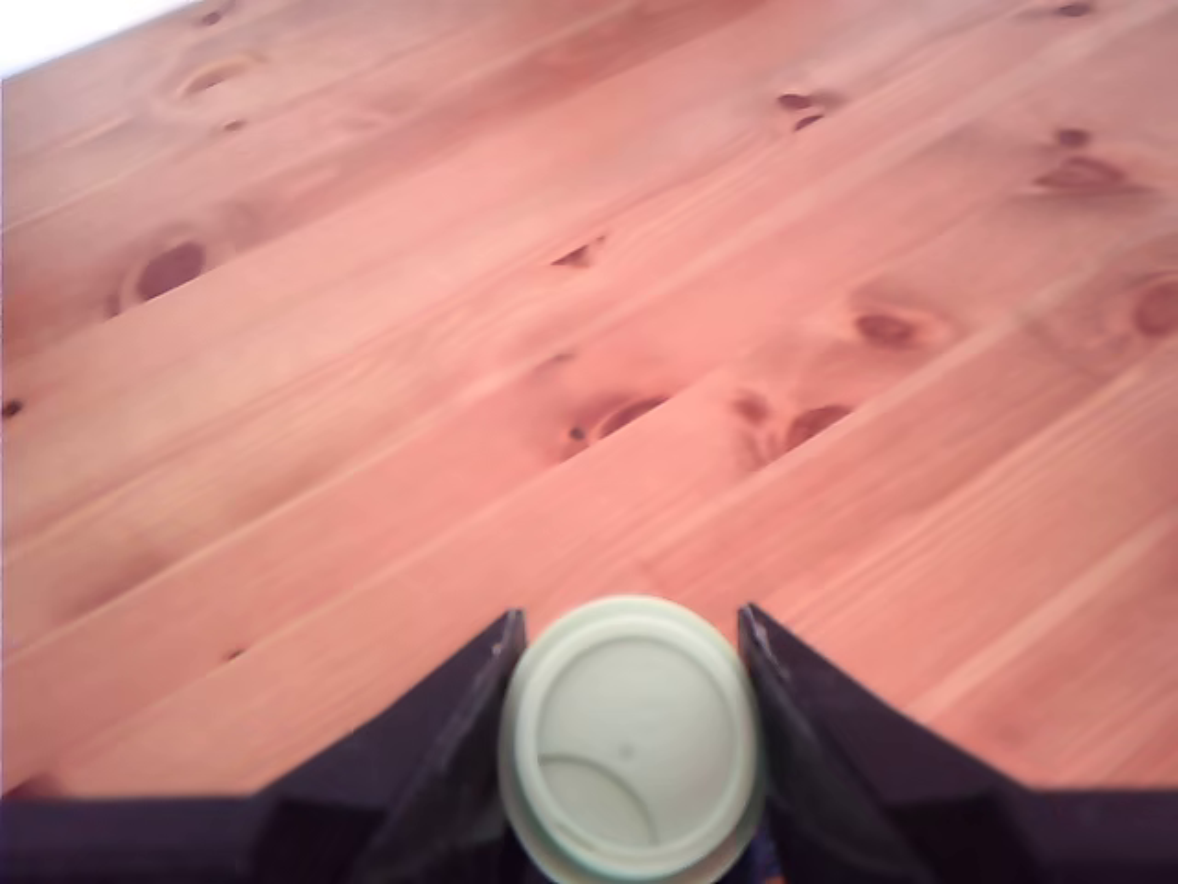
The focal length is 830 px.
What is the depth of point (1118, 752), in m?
0.25
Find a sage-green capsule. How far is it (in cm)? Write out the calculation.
Pixel: (630, 735)
Endpoints: (499, 739), (759, 739)
Size in the image = 759 - 499 = 260 px
True size ≈ 3.3 cm
Depth = focal length × true size / size in the image = 830 × 3.3 / 260 = 10.5 cm
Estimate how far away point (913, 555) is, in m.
0.29
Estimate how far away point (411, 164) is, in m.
0.43
